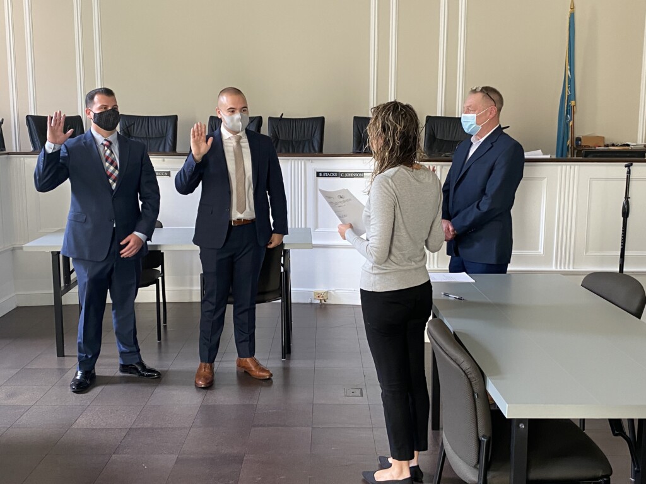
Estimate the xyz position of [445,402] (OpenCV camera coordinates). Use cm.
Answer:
(43, 56, 228)

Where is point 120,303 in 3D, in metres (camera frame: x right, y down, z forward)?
(-1.22, 0.37, 3.94)

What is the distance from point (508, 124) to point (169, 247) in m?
4.92

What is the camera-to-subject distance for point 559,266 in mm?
5512

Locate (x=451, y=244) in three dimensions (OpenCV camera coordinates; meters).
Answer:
(0.75, 0.01, 3.83)

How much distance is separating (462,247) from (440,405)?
0.91m

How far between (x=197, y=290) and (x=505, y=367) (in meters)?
4.20

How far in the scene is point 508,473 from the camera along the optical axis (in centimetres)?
205

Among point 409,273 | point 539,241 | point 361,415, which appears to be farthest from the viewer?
point 539,241

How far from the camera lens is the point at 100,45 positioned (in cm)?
739

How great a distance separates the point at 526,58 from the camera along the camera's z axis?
7551 mm

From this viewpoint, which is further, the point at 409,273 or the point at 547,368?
the point at 409,273

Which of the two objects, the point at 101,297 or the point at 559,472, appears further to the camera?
the point at 101,297

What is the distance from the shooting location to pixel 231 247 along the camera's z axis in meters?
3.77

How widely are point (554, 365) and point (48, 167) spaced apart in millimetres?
2792

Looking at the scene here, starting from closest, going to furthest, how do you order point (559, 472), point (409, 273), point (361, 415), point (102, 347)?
point (559, 472) < point (409, 273) < point (361, 415) < point (102, 347)

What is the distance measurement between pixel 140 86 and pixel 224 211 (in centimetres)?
447

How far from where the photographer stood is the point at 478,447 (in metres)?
2.04

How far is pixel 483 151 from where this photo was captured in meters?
3.69

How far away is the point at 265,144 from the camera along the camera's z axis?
3.84m

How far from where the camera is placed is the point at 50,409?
141 inches

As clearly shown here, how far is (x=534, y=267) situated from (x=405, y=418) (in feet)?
10.8

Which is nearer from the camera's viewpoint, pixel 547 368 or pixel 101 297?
pixel 547 368
